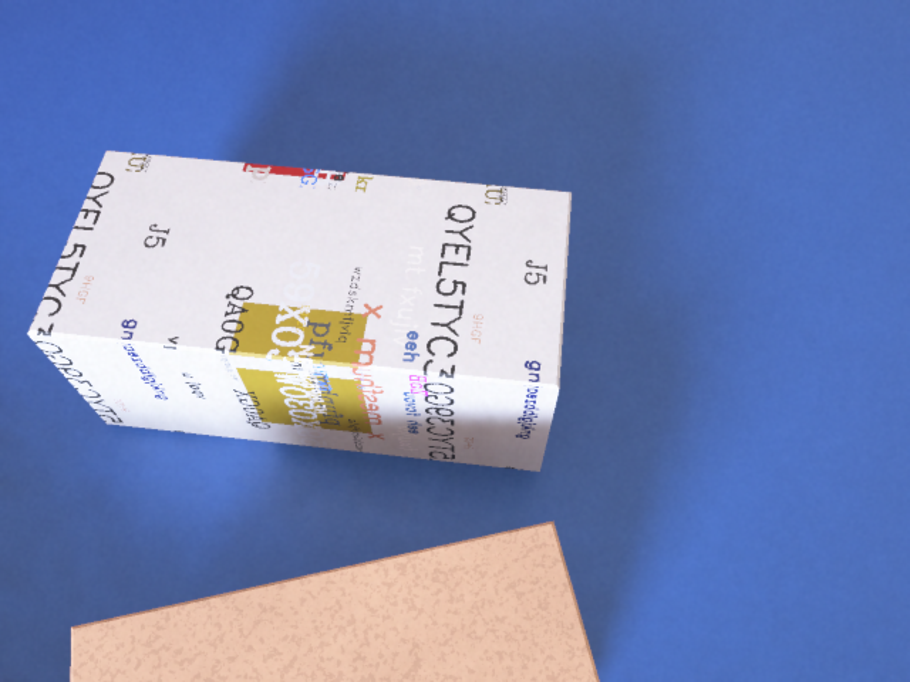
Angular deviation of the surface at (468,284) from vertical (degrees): 90
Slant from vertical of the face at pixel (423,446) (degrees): 0
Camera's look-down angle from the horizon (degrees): 60
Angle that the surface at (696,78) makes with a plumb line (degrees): 90
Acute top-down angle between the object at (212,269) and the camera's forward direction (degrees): 83
